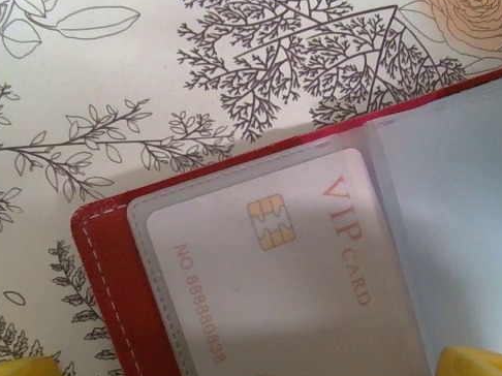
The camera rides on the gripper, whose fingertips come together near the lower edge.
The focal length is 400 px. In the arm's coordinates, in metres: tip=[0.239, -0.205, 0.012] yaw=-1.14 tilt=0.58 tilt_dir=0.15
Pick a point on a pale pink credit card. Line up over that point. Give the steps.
Pale pink credit card: pixel (286, 302)
Going straight down, the gripper lands at: (245, 367)
Offset right in the image ≈ 0.009 m
Offset up in the image ≈ 0.015 m
Image right, in the arm's axes = (cos(yaw), sin(yaw)) = (cos(-1.14), sin(-1.14)) = (0.418, -0.909)
Image up, in the arm's axes = (-sin(yaw), cos(yaw)) = (0.909, 0.418)
Move = offset right × image right + offset up × image up = 0.009 × (0.418, -0.909) + 0.015 × (0.909, 0.418) = (0.017, -0.002) m
Goal = tip + move = (0.239, -0.205) + (0.017, -0.002) = (0.256, -0.207) m
Length of the move = √(0.017² + (-0.002)²) = 0.017 m
Lined up to begin with (within 0.02 m)? 0.017 < 0.02, so yes
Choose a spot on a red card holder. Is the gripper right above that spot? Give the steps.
Red card holder: pixel (126, 313)
Going straight down, the gripper lands at: (245, 367)
Offset right in the image ≈ -0.027 m
Offset up in the image ≈ 0.013 m
Image right, in the arm's axes = (cos(yaw), sin(yaw)) = (cos(-1.14), sin(-1.14)) = (0.418, -0.909)
Image up, in the arm's axes = (-sin(yaw), cos(yaw)) = (0.909, 0.418)
Move = offset right × image right + offset up × image up = -0.027 × (0.418, -0.909) + 0.013 × (0.909, 0.418) = (0.001, 0.030) m
Goal = tip + move = (0.239, -0.205) + (0.001, 0.030) = (0.240, -0.175) m
Length of the move = √(0.001² + 0.030²) = 0.030 m
Lined up (within 0.02 m)? 0.030 ≥ 0.02, so no
